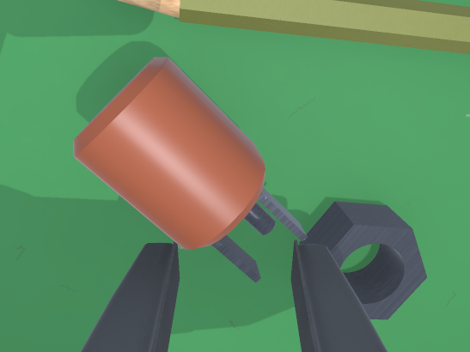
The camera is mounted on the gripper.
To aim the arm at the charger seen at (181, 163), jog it 0.3 inches to the left and 1.2 inches up.
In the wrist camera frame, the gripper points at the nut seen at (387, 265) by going down.
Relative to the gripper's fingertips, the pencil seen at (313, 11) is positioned 0.6 inches to the right, 2.0 inches up and 0.7 inches forward.
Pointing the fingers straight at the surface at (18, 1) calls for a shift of 1.8 inches to the left and 2.0 inches up.
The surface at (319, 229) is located 1.0 inches from the end effector's fingertips.
